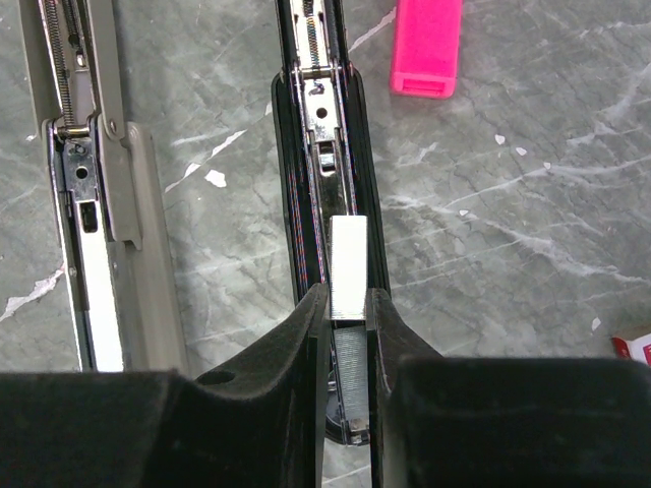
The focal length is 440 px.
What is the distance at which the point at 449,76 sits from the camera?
0.552ft

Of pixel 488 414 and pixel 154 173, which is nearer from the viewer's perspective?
pixel 488 414

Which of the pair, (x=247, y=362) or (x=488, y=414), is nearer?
(x=488, y=414)

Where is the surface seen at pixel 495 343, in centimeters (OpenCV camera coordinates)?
(7.5, 4.4, 18.8)

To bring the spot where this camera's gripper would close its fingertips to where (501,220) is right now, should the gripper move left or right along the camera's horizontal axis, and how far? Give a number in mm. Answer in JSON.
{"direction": "right", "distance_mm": 68}

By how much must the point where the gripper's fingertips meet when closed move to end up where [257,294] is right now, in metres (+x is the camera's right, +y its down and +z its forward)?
(-0.037, 0.003, 0.041)

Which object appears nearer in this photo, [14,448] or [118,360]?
[14,448]

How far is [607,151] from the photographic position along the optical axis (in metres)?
0.182

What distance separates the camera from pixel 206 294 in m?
0.191

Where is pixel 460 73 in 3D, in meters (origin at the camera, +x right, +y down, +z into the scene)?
(0.058, -0.073, 0.183)

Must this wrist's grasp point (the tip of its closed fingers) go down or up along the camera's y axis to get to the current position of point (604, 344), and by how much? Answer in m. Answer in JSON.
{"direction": "down", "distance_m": 0.027}

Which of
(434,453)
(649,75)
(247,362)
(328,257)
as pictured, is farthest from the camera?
(649,75)

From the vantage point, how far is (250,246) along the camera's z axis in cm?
18.9

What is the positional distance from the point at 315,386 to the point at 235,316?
0.102m

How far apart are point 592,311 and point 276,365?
16.5 centimetres

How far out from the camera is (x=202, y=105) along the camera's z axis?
18.7cm

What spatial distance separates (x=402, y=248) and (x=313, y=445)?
0.110 meters

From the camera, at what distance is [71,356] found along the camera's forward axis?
0.194 metres

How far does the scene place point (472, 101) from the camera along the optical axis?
18.3cm

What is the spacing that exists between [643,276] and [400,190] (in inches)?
4.61

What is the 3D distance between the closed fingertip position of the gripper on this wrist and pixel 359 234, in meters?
0.021

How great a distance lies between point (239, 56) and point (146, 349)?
12.3 cm

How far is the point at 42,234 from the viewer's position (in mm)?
192

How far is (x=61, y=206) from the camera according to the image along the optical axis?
0.533ft

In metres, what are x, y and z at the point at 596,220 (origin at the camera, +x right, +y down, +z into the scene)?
(0.120, -0.011, 0.184)

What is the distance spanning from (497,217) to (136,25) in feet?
0.558

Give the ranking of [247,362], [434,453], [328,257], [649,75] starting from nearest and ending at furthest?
1. [434,453]
2. [247,362]
3. [328,257]
4. [649,75]
